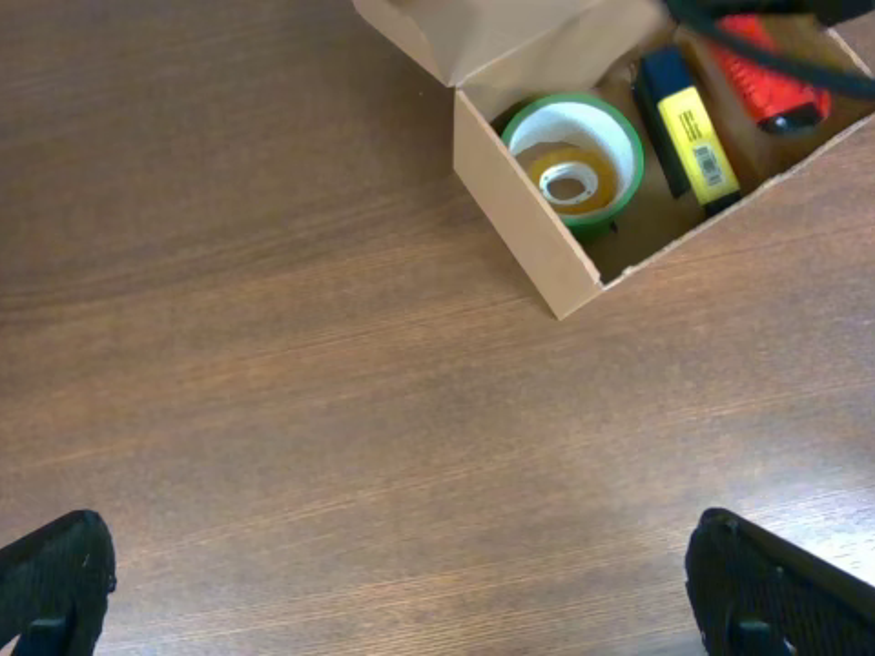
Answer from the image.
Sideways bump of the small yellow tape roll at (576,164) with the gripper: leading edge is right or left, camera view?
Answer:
Right
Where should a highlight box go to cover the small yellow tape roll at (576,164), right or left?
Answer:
Right
